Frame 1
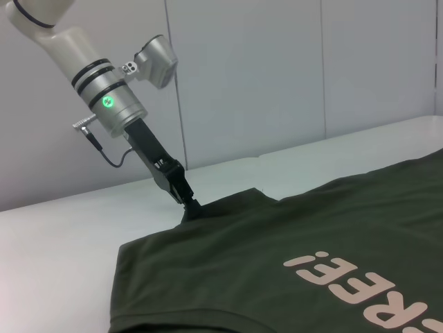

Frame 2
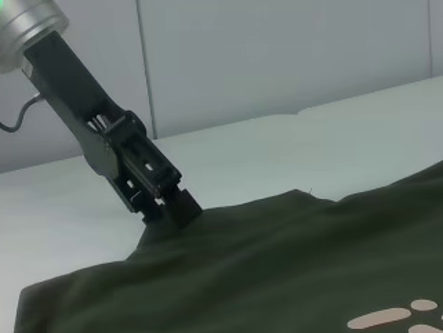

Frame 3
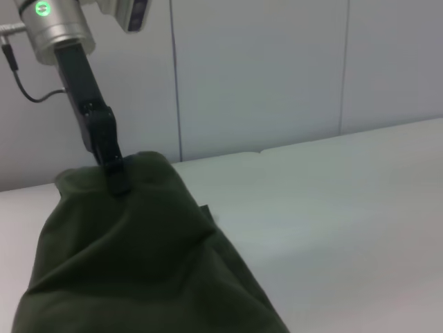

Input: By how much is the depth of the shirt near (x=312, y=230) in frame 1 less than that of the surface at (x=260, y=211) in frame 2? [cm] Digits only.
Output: 10.7
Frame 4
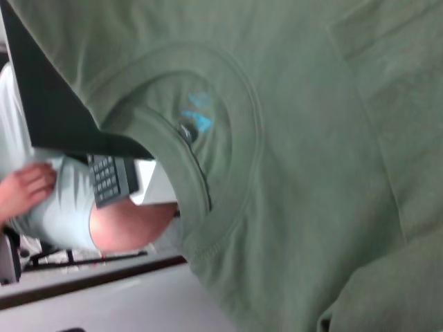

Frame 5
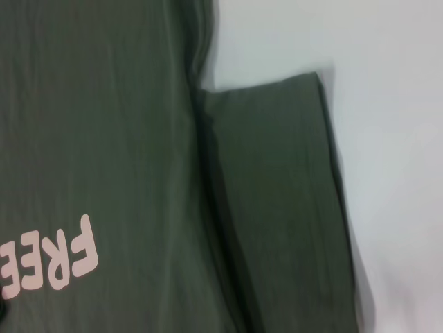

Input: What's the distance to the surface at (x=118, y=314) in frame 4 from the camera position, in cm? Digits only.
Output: 48.6
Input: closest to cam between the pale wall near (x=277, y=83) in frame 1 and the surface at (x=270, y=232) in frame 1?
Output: surface at (x=270, y=232) in frame 1
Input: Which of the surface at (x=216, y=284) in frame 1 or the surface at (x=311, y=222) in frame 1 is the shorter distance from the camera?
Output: surface at (x=216, y=284) in frame 1
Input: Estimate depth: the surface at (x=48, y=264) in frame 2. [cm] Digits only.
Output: 57.5
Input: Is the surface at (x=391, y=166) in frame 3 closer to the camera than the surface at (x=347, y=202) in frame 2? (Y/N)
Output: N
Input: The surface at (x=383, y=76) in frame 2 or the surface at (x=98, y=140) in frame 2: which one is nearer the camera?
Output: surface at (x=98, y=140) in frame 2
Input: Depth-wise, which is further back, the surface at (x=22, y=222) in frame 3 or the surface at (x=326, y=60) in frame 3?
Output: surface at (x=326, y=60) in frame 3
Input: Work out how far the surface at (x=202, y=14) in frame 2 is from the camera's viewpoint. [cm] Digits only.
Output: 91.2
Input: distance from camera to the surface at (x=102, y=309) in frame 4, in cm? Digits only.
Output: 50.0
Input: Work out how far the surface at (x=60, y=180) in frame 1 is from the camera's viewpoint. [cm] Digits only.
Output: 80.4
